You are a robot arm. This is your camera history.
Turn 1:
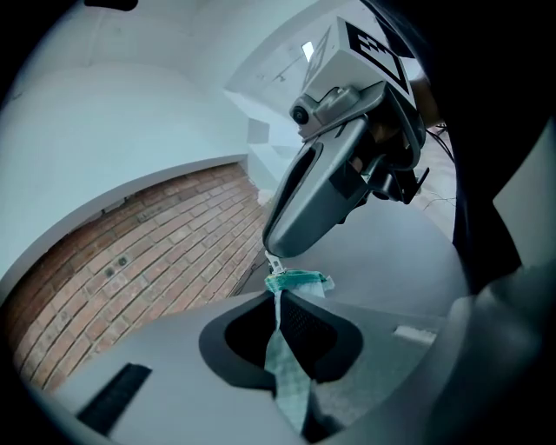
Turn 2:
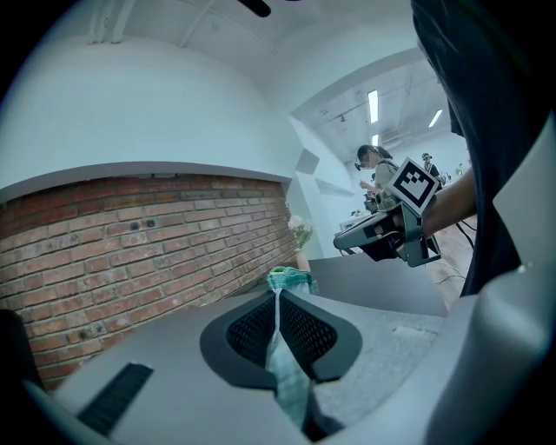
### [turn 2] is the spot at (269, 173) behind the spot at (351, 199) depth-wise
No.

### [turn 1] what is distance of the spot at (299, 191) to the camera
9.8 centimeters or so.

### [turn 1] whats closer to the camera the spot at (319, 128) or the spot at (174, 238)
the spot at (319, 128)

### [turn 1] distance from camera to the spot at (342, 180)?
It's roughly 8.1 centimeters from the lens.

